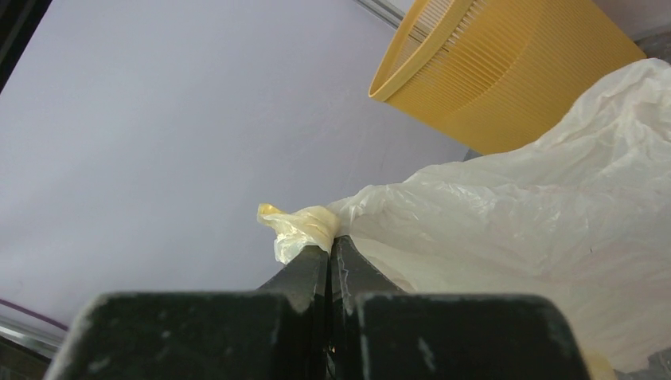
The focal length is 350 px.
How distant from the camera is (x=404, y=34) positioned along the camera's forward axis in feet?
2.00

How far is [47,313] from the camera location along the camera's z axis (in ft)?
2.42

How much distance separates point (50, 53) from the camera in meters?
0.69

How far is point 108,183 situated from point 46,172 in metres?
0.12

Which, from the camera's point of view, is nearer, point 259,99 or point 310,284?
point 310,284

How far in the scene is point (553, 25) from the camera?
1.328ft

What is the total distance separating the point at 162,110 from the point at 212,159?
147 mm

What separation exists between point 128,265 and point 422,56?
739mm

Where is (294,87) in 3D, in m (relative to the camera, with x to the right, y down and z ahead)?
(-0.096, -0.238, 0.797)

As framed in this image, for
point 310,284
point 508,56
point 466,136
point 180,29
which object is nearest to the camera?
point 310,284

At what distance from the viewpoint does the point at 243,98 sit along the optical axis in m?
0.78

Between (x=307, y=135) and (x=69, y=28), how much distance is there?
532mm

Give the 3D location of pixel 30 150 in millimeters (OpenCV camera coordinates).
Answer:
(-632, -81, 704)

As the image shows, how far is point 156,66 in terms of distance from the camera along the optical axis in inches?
28.97

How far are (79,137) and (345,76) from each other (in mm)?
596

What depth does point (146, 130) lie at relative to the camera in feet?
2.43

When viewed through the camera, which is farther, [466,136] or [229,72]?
[229,72]

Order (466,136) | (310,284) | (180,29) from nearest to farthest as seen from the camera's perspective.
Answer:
1. (310,284)
2. (466,136)
3. (180,29)

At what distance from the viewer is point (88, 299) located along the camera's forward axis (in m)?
0.75

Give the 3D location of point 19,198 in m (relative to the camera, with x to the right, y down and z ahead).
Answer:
(-0.659, 0.018, 0.708)

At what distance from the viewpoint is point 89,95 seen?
71.6 cm

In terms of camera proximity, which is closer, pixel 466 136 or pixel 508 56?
pixel 508 56

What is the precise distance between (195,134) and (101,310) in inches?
31.40
